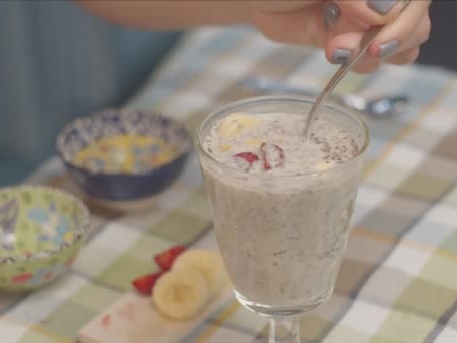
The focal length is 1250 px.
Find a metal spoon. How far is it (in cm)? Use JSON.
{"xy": [344, 99], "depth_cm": 88.1}
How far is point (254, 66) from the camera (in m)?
0.956
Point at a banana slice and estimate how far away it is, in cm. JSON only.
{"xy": [181, 293], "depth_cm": 68.1}
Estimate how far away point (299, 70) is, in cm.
94.8
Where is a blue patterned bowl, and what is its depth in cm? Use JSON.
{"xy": [117, 129], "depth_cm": 82.3}
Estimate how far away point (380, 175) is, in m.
0.808
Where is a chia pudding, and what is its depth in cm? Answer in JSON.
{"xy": [281, 205], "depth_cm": 59.1}
